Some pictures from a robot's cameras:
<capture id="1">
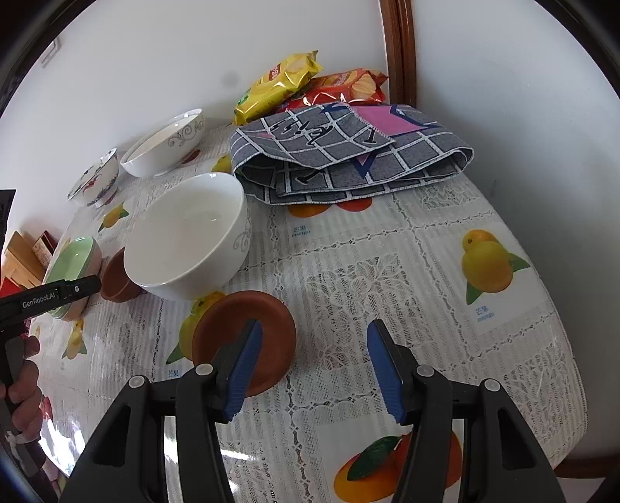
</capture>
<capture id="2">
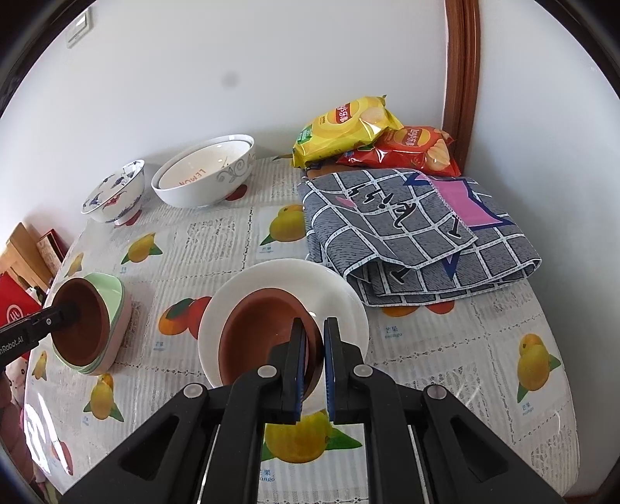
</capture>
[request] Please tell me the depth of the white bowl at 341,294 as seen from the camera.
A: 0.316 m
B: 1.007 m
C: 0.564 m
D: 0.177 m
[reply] D
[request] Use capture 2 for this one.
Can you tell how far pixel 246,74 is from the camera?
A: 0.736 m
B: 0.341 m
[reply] B
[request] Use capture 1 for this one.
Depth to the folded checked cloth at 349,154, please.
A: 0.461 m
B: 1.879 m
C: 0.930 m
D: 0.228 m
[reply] D
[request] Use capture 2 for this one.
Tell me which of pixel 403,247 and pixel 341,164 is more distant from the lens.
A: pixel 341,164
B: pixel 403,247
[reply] A
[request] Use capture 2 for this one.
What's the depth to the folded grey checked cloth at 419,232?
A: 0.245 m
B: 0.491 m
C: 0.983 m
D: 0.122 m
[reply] A
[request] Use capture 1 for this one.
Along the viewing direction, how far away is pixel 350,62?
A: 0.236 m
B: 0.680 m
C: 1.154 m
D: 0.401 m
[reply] D
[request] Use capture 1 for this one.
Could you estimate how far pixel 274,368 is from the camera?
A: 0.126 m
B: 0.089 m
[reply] A
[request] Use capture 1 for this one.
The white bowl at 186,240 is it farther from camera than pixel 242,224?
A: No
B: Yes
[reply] B
